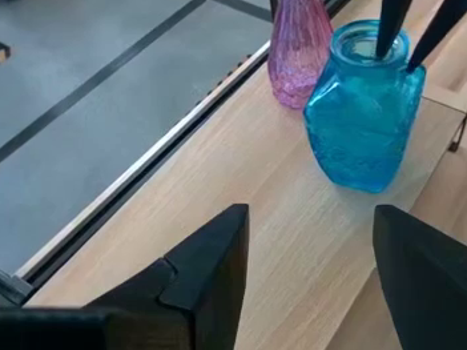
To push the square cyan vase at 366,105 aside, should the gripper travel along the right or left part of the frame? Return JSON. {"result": "right"}
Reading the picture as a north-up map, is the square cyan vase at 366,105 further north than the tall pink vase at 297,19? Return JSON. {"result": "no"}
